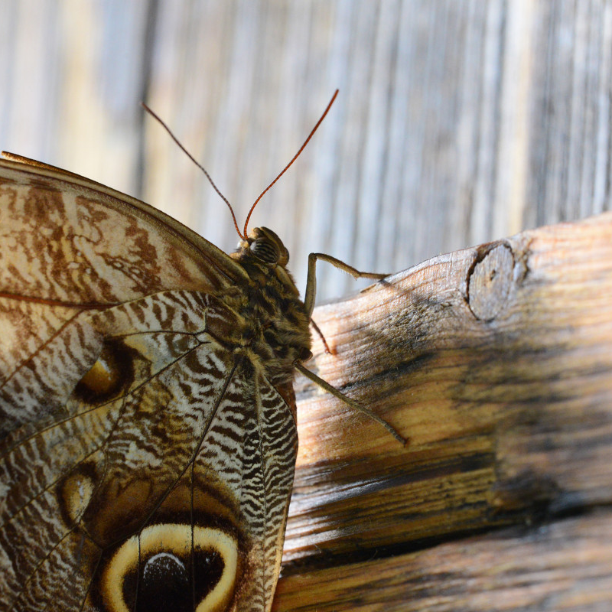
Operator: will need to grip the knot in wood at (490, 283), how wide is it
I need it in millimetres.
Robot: 8 millimetres wide.
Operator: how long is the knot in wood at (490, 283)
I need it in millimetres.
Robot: Roughly 14 millimetres at its longest.
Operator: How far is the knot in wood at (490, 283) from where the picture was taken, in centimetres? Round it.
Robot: 21 centimetres from the camera.
